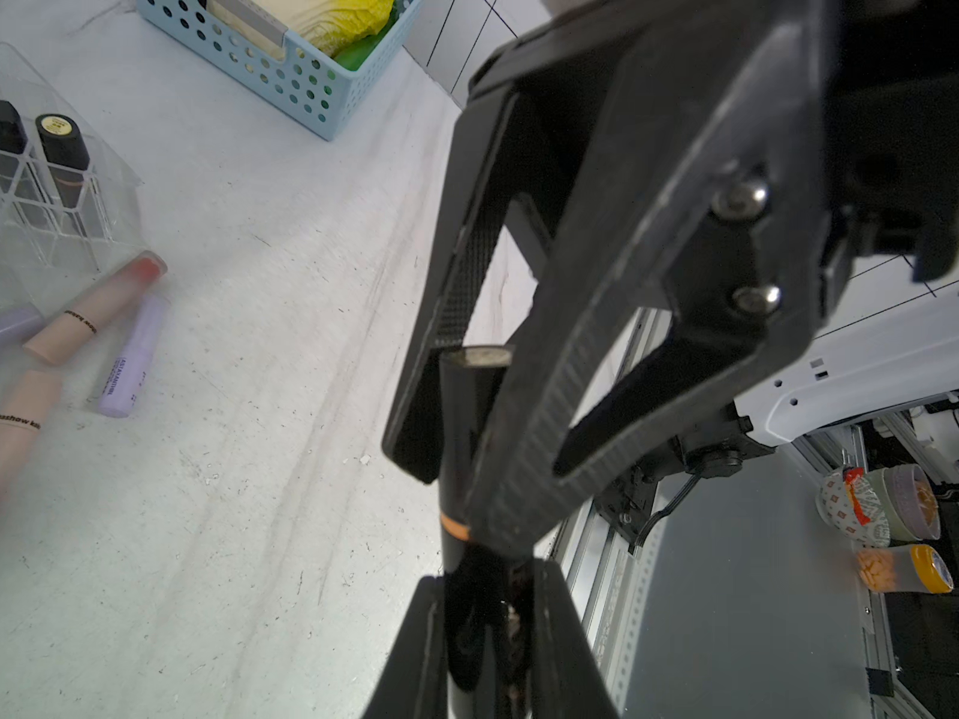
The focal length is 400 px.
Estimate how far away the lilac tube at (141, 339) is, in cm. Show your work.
Physical span ~ 8.3 cm
Edge pixels: (110, 416), (159, 297)
Apparent span = sqrt((159 - 110)**2 + (416 - 297)**2) = 129 px
Depth = focal length * physical span / apparent span = 400 * 8.3 / 129 = 25.7 cm
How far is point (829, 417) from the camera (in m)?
0.332
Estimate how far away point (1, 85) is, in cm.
28.6
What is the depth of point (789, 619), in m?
0.531
